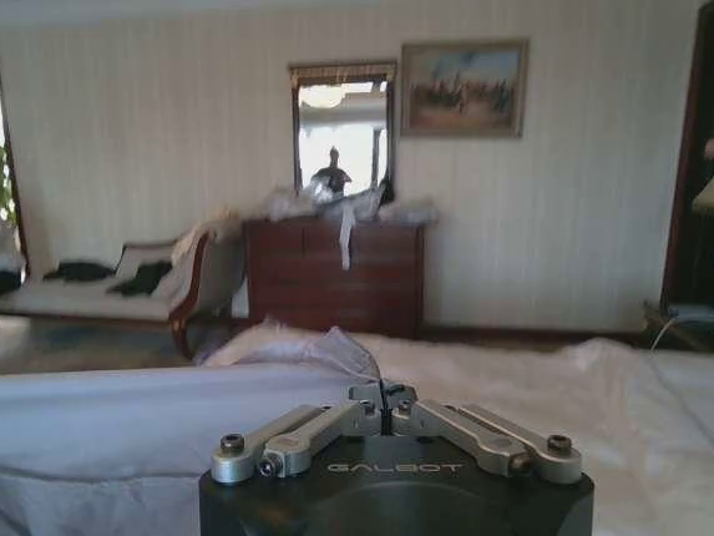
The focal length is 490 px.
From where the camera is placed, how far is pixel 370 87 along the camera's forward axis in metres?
3.32

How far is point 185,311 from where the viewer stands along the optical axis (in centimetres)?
307.3

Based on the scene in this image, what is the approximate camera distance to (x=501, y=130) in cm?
326.9

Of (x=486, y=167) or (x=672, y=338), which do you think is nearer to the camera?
(x=672, y=338)

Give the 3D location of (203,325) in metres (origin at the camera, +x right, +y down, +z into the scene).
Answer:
(-1.195, 0.452, 3.792)

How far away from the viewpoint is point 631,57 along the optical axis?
3068 mm

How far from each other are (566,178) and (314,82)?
71.54 inches

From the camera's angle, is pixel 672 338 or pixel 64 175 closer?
pixel 672 338

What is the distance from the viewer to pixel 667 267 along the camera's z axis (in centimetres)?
320.2

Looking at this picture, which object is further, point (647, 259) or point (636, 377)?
point (647, 259)

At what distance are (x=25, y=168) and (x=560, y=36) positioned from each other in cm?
409.5

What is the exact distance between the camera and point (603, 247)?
329.9 centimetres

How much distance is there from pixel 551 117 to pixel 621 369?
238.4 centimetres

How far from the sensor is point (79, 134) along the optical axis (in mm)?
3786

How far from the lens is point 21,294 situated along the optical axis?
131.23 inches

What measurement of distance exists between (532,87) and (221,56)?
2.16 m

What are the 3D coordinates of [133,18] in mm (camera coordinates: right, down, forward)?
(-1613, -1809, 3543)
